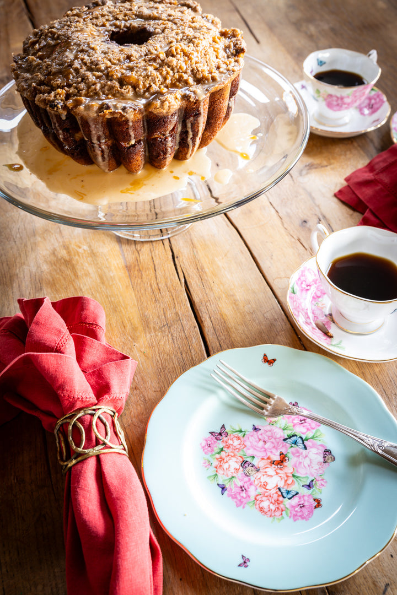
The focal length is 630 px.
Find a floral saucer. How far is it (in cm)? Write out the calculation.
Location: (358, 118)
Edge pixels: (309, 112), (396, 124)
Apparent size = sqrt((396 - 309)^2 + (124 - 112)^2) = 88 px
True size ≈ 11.0 cm
Distance from the camera = focal length * true size / apparent size = 630 * 11.0 / 88 = 78.8 cm
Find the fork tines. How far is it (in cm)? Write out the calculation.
Location: (242, 388)
Edge pixels: (214, 368), (268, 406)
Apparent size = sqrt((268 - 214)^2 + (406 - 368)^2) = 66 px
True size ≈ 5.6 cm
Distance from the camera = focal length * true size / apparent size = 630 * 5.6 / 66 = 53.5 cm
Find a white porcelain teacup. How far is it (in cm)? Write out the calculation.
Location: (335, 94)
Edge pixels: (318, 122), (356, 52)
Apparent size = sqrt((356 - 318)^2 + (122 - 52)^2) = 80 px
True size ≈ 9.9 cm
Distance from the camera = focal length * true size / apparent size = 630 * 9.9 / 80 = 78.0 cm
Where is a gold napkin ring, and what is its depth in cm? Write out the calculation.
Location: (80, 448)
Edge pixels: (57, 448), (118, 423)
Apparent size = sqrt((118 - 57)^2 + (448 - 423)^2) = 66 px
True size ≈ 5.1 cm
Distance from the camera = focal length * true size / apparent size = 630 * 5.1 / 66 = 48.7 cm
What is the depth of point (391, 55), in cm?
90.4
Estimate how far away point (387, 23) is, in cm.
96.8
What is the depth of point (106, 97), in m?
0.578
